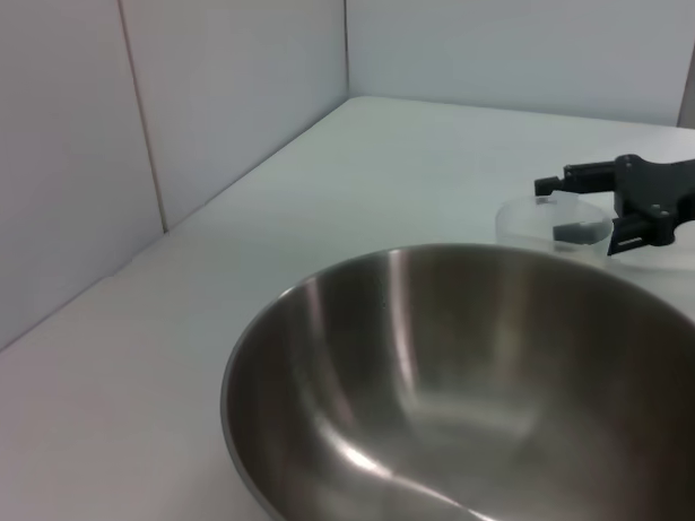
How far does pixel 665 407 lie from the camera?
0.34m

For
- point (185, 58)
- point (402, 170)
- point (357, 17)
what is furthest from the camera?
point (357, 17)

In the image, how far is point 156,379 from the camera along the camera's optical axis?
1.465 ft

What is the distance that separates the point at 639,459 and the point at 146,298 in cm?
35.5

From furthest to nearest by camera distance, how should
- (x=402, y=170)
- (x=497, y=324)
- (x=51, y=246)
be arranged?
1. (x=402, y=170)
2. (x=51, y=246)
3. (x=497, y=324)

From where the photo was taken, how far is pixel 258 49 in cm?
69.2

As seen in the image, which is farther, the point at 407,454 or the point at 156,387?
the point at 156,387

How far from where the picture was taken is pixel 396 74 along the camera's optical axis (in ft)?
2.89

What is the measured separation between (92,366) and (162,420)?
7.8 centimetres

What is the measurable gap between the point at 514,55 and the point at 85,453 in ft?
2.11

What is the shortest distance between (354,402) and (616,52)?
56.4 centimetres

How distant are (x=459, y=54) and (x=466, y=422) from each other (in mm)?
561

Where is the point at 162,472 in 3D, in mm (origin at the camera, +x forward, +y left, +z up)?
(381, 102, -117)

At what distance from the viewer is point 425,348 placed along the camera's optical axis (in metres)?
0.42

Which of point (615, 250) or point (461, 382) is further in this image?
point (615, 250)

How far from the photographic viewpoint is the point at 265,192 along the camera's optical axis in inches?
26.67

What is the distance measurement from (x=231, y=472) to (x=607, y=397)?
20.8cm

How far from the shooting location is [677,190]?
1.605 feet

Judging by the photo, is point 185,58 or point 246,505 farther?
point 185,58

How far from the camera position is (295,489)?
1.131 ft

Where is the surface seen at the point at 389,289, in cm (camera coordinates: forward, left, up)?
(41.2, -2.5, -1.8)

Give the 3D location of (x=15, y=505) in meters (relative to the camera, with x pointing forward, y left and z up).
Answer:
(0.366, 0.176, -0.130)

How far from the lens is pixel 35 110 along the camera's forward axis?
0.46 m
